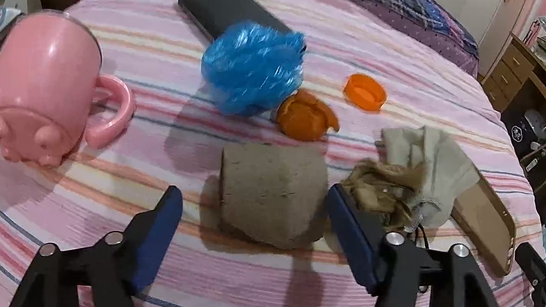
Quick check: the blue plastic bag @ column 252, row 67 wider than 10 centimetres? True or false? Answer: false
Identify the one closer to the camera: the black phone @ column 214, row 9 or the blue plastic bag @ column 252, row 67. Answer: blue plastic bag
